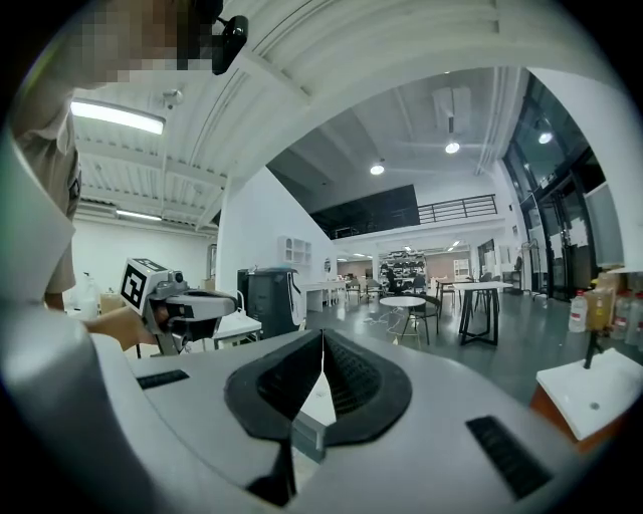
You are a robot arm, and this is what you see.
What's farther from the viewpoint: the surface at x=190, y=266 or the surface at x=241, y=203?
the surface at x=190, y=266
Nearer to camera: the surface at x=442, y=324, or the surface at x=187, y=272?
the surface at x=442, y=324
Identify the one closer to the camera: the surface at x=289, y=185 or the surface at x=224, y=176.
the surface at x=224, y=176
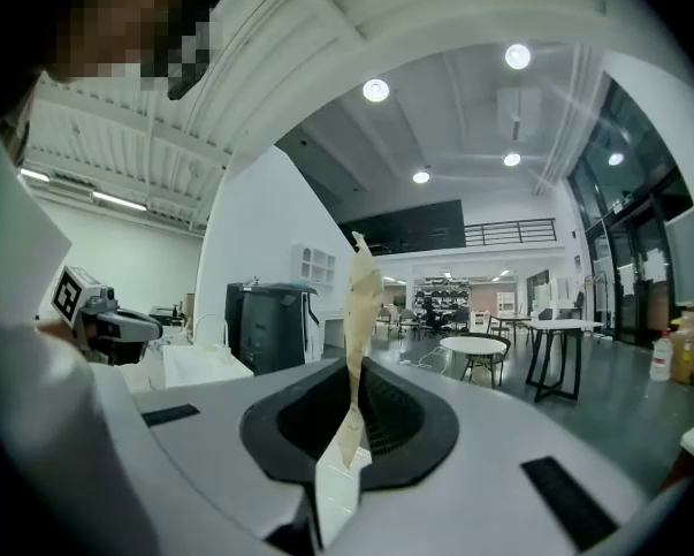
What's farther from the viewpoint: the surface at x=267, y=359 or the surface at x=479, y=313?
the surface at x=479, y=313
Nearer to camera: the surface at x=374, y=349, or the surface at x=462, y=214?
the surface at x=374, y=349
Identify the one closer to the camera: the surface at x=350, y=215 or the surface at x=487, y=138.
the surface at x=487, y=138
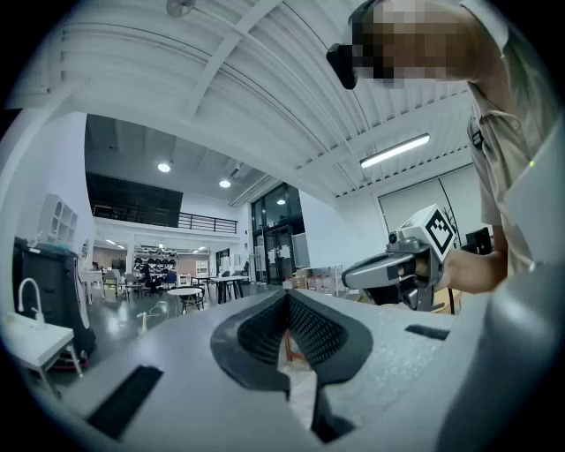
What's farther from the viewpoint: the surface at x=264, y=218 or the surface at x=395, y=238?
the surface at x=264, y=218
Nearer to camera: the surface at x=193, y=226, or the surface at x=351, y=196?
the surface at x=351, y=196
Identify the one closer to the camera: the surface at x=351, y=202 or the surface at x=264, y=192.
the surface at x=351, y=202
